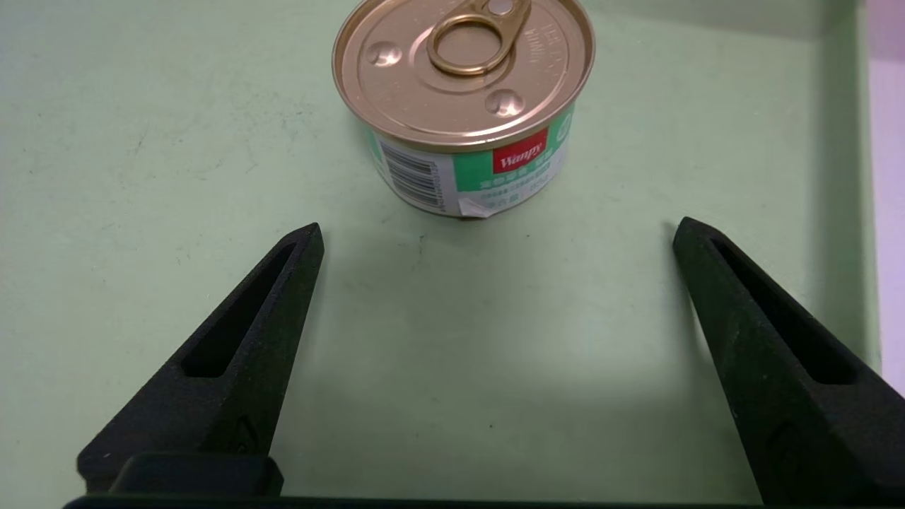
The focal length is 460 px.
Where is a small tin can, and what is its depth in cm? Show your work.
Location: (460, 73)
Endpoints: (351, 108), (573, 108)
Apparent size = 573 - 351 = 222 px
Physical size: about 5.5 cm
Depth = focal length * physical size / apparent size = 460 * 5.5 / 222 = 11.4 cm
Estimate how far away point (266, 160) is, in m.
0.154
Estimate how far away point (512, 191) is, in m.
0.128
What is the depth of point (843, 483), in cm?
6.2
